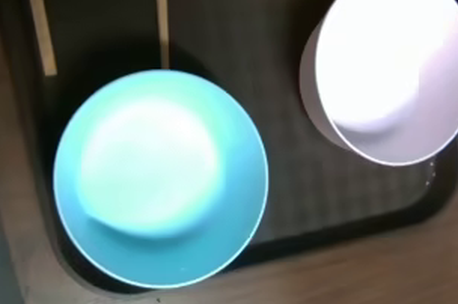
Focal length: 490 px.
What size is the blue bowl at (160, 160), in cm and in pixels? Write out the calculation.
Actual span ≈ 12.0 cm
Edges: (85, 255), (237, 102)
Span in pixels = √((237 − 85)² + (255 − 102)²) = 216 px
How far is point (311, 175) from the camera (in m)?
0.345
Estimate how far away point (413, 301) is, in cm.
38.2
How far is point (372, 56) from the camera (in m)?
0.343
